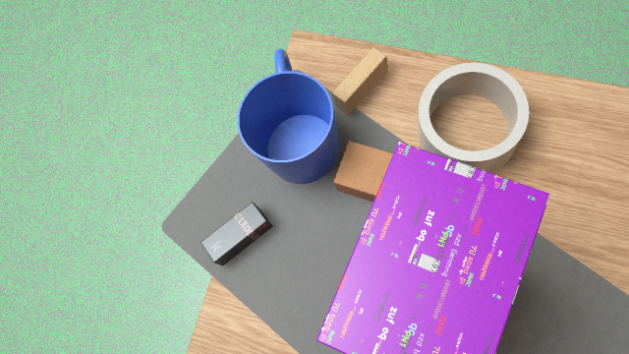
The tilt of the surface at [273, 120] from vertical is 4°.
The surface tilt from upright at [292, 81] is 3°.
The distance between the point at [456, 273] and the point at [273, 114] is 30.2 centimeters.
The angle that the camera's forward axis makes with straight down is 19°.
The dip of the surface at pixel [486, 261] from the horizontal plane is 0°.
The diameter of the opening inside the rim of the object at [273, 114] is 8.1 centimeters.
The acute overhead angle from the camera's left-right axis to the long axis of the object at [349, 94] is 48°.
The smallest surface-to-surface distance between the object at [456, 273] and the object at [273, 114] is 8.1 centimeters.
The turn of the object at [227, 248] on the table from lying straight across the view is 37°.
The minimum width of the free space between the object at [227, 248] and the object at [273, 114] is 3.4 centimeters.
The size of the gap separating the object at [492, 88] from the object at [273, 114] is 7.4 centimeters.
